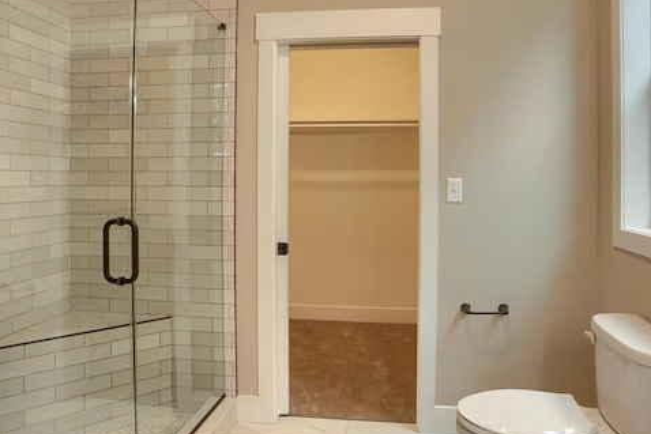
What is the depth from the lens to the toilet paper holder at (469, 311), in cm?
189.4
